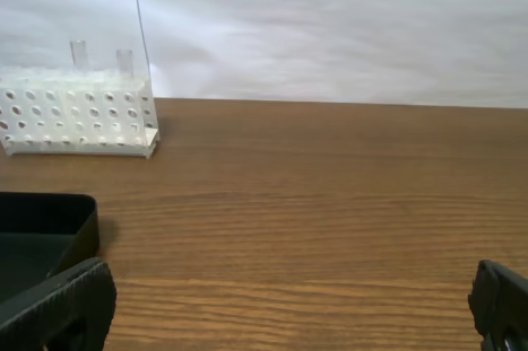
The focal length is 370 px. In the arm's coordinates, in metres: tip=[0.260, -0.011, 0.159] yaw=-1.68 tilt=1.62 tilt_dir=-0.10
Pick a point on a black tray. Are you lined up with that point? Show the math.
Black tray: at (29, 234)
Spot straight below the gripper: below the image
Offset right in the image ≈ -0.247 m
Offset up in the image ≈ 0.167 m
Image right, in the arm's axes = (cos(yaw), sin(yaw)) = (cos(-1.68), sin(-1.68)) = (-0.109, -0.994)
Image up, in the arm's axes = (-sin(yaw), cos(yaw)) = (0.994, -0.109)
Move = offset right * image right + offset up * image up = -0.247 * (-0.109, -0.994) + 0.167 * (0.994, -0.109) = (0.193, 0.227) m
Goal = tip + move = (0.260, -0.011) + (0.193, 0.227) = (0.453, 0.216) m
Length of the move = sqrt(0.193^2 + 0.227^2) = 0.298 m
Lined up (within 0.02 m)? 0.298 >= 0.02, so no
